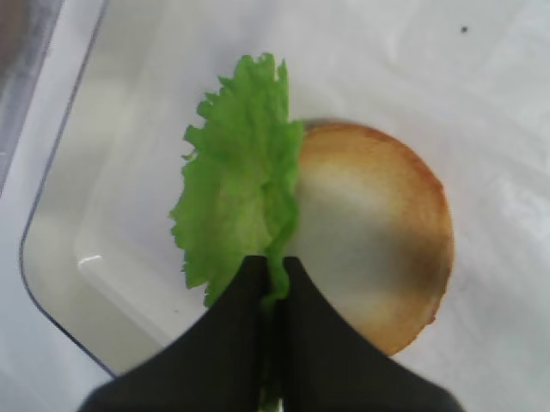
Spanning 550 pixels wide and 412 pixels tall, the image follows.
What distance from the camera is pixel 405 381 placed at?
0.061 metres

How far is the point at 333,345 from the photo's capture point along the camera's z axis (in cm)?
7.3

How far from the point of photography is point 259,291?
9.8 centimetres

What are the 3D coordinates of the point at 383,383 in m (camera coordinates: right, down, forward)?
(0.015, 0.027, 0.060)

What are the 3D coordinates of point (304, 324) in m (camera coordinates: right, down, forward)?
(0.005, 0.025, 0.081)

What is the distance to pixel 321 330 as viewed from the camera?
7.9 centimetres

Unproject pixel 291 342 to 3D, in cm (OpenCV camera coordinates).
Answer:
(0.3, 2.8, 8.0)

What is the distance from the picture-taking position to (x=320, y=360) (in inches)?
2.65

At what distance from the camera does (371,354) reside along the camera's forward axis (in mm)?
71

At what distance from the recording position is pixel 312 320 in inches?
3.26

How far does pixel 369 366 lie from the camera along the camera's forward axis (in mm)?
66

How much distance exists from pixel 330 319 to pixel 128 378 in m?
0.039

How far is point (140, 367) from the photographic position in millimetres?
64

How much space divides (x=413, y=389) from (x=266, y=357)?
0.053 m
